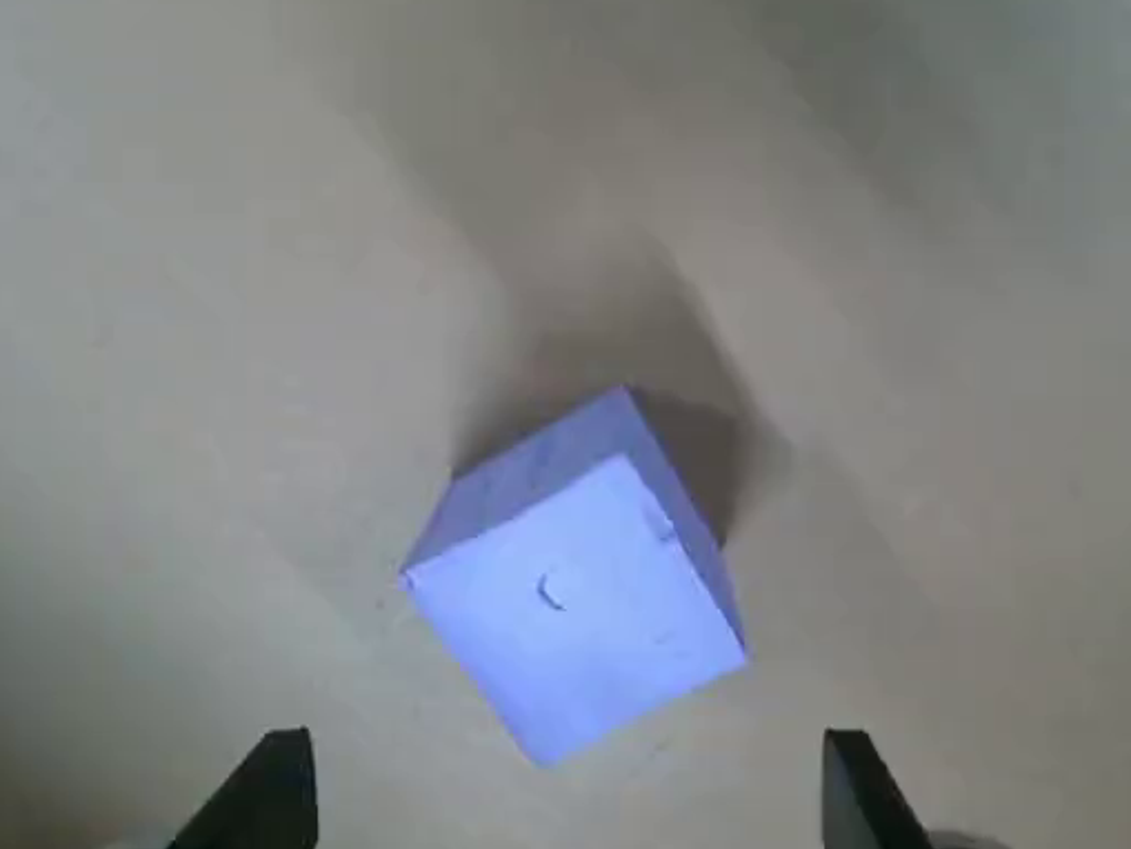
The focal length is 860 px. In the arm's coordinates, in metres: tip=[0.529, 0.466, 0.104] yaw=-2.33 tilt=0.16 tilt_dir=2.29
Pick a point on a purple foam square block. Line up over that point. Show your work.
Purple foam square block: pixel (563, 570)
Spot straight below the gripper: (587, 637)
Offset right in the picture ≈ -0.005 m
Offset up in the picture ≈ 0.016 m
Picture right, in the arm's axes = (cos(yaw), sin(yaw)) = (cos(-2.33), sin(-2.33)) = (-0.688, -0.725)
Picture up, in the arm's axes = (-sin(yaw), cos(yaw)) = (0.725, -0.688)
Move = offset right * picture right + offset up * picture up = -0.005 * (-0.688, -0.725) + 0.016 * (0.725, -0.688) = (0.015, -0.007) m
New position = tip + move = (0.529, 0.466) + (0.015, -0.007) = (0.544, 0.459) m
Distance to move = sqrt(0.015^2 + (-0.007)^2) = 0.017 m
Already lined up (within 0.02 m)? 0.017 < 0.02, so yes
